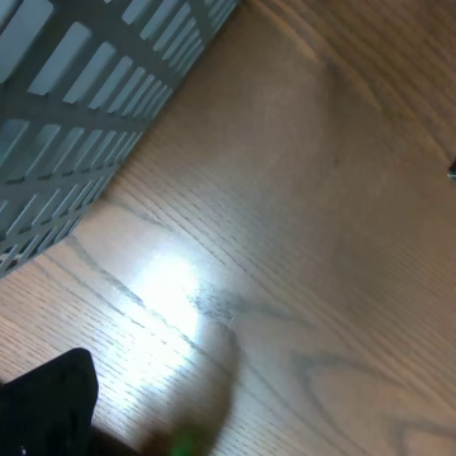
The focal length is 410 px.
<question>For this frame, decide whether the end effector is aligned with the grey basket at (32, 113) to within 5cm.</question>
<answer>No.</answer>
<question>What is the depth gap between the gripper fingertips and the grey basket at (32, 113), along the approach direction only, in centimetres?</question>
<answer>7.3</answer>
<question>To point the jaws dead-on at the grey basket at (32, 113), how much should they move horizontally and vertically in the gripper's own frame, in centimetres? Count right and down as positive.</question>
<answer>(-8.8, -4.6)</answer>
